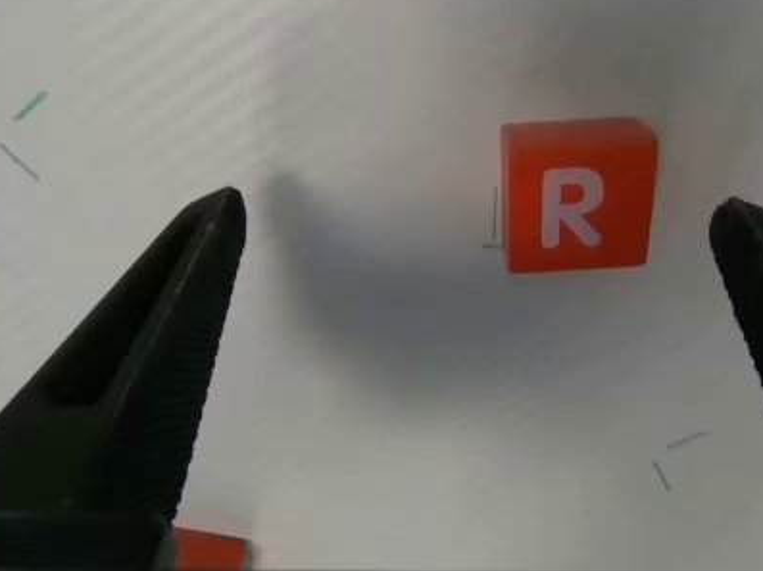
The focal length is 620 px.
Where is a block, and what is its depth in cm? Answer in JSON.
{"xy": [579, 164], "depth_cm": 12.0}
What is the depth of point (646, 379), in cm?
16.3
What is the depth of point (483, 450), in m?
0.174
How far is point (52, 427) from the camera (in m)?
0.071
